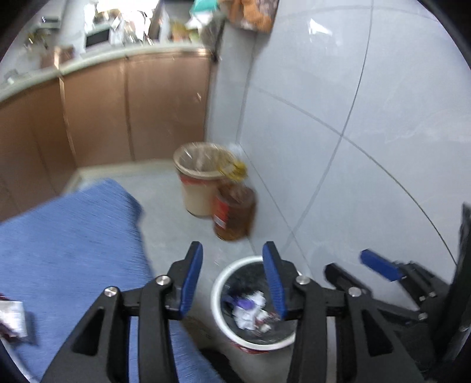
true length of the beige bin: 12.6 inches
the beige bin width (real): 7.6 inches
